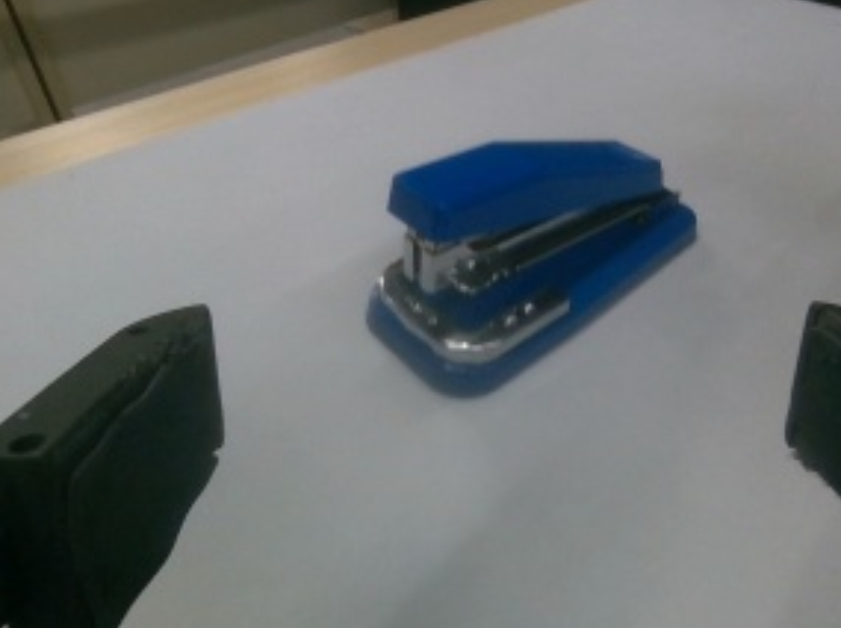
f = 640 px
<question>depth of the stapler seen at (547, 222)
[metres] Use a full sentence.</question>
<answer>By my estimate, the stapler seen at (547, 222) is 0.22m from the camera.</answer>
<question>Give me the longest visible dimension of the stapler seen at (547, 222). [metres] Use a full sentence.</question>
<answer>In the real world, the longest dimension of the stapler seen at (547, 222) is about 0.11m.</answer>
